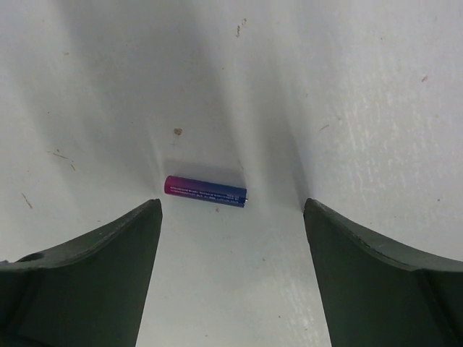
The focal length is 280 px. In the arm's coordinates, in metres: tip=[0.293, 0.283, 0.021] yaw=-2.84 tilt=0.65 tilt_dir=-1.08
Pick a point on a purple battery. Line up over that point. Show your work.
Purple battery: at (224, 194)
Going straight down, the gripper lands at: (232, 207)
Error right in the image ≈ -0.004 m
Error up in the image ≈ 0.007 m
Image right, in the arm's axes = (cos(yaw), sin(yaw)) = (cos(-2.84), sin(-2.84)) = (-0.955, -0.297)
Image up, in the arm's axes = (-sin(yaw), cos(yaw)) = (0.297, -0.955)
Move = error right * image right + error up * image up = -0.004 * (-0.955, -0.297) + 0.007 * (0.297, -0.955) = (0.006, -0.005) m
Target = tip + move = (0.293, 0.283) + (0.006, -0.005) = (0.299, 0.278) m
Length of the move = sqrt(0.006^2 + (-0.005)^2) = 0.008 m
Lined up to begin with (within 0.02 m)? 0.008 < 0.02, so yes
